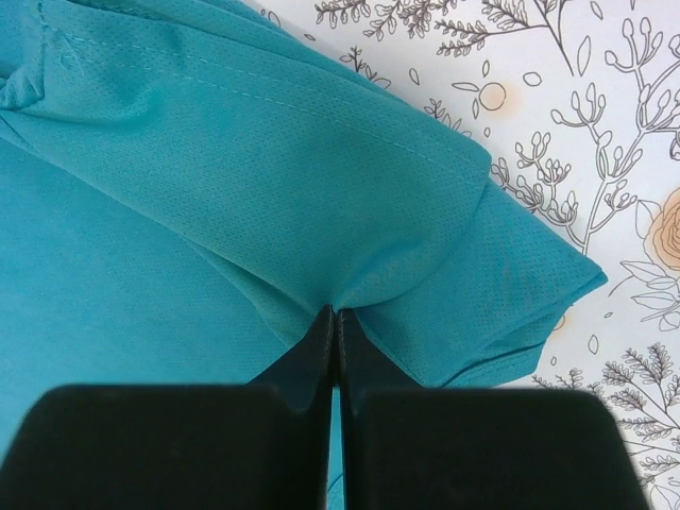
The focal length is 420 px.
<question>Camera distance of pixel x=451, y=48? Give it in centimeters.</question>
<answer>13.7</answer>
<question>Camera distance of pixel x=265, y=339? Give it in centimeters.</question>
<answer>18.0</answer>
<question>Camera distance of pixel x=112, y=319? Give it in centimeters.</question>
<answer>18.3</answer>
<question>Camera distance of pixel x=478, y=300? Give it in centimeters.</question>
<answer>15.5</answer>
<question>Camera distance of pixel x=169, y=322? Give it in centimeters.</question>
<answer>18.2</answer>
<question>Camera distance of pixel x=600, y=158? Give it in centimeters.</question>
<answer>14.9</answer>
